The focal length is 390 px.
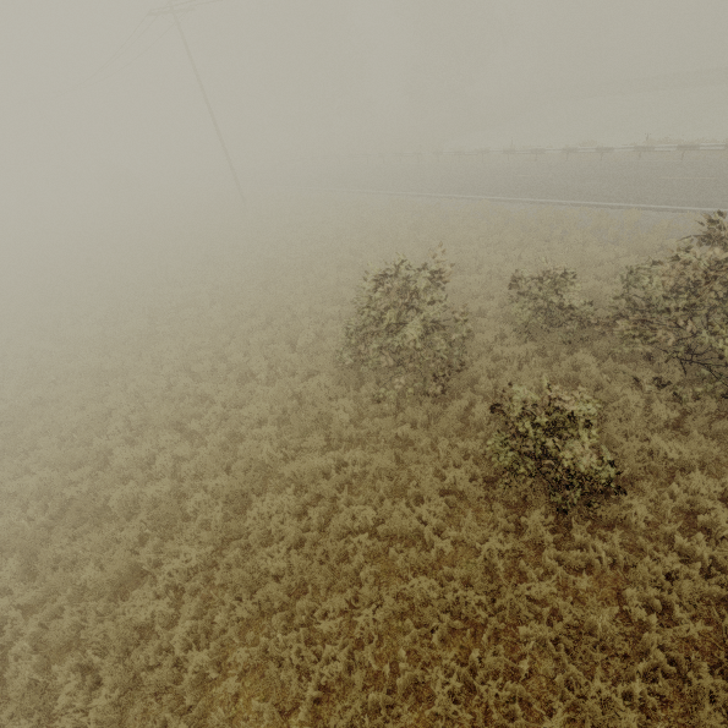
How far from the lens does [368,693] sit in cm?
535

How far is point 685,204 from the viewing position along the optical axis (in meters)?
15.7

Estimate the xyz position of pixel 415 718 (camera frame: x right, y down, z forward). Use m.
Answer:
(0.70, 4.77, 5.28)

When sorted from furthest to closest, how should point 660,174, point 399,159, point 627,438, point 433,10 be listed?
point 433,10, point 399,159, point 660,174, point 627,438

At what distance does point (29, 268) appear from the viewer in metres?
28.0

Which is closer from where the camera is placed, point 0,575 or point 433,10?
point 0,575

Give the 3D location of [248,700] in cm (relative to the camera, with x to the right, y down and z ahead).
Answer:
(-168, 494, 583)

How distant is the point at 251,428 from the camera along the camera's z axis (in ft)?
34.2

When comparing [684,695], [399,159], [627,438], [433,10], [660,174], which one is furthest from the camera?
[433,10]

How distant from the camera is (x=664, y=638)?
534 centimetres

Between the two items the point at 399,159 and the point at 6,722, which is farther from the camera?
the point at 399,159

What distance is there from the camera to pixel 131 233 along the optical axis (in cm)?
3003

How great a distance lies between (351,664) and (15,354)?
60.5ft

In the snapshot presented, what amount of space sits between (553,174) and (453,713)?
2485 cm

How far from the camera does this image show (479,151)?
2770 centimetres

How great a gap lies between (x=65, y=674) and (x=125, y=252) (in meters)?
25.3

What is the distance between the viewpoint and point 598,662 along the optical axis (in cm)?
533

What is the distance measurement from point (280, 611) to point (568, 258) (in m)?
13.9

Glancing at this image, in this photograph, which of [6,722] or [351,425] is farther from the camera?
[351,425]
